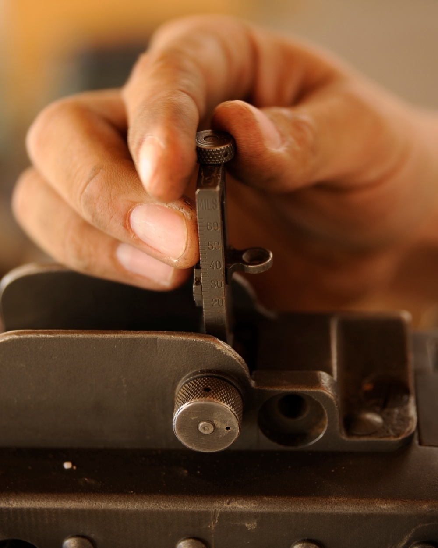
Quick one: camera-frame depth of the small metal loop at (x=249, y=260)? 23.6 cm.
